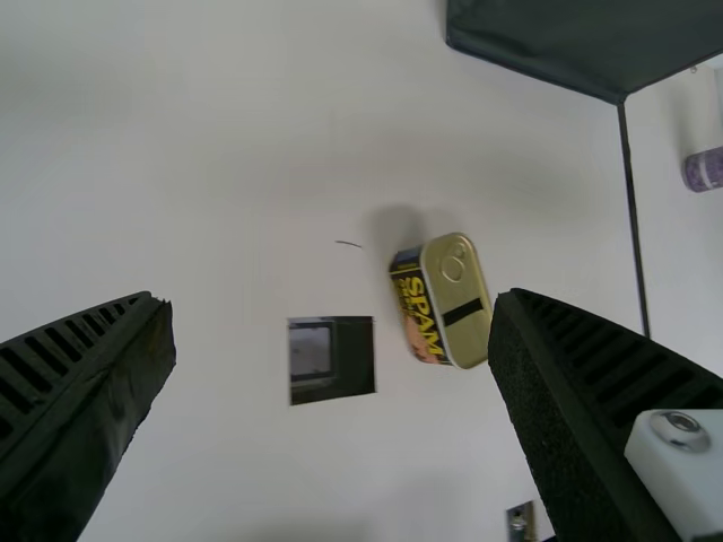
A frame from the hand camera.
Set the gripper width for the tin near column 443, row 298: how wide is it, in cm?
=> 6.9 centimetres
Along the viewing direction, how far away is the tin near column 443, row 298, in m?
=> 0.319 metres
